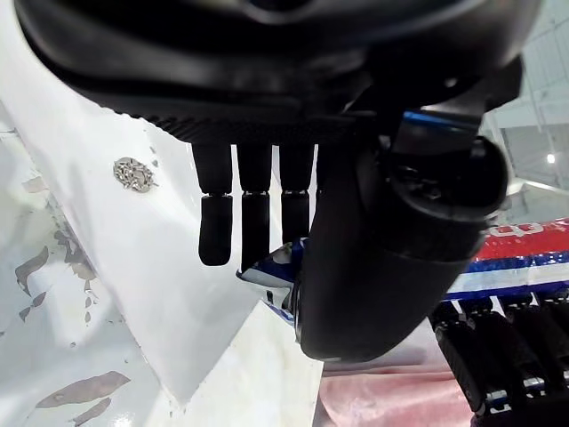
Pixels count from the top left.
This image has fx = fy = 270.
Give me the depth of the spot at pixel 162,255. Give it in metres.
0.334 metres
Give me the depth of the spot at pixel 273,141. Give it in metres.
0.078 metres
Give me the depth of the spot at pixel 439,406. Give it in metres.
0.481 metres
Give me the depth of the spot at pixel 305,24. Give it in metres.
0.039 metres
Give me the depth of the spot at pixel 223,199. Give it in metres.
0.127 metres
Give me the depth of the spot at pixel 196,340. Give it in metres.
0.263 metres
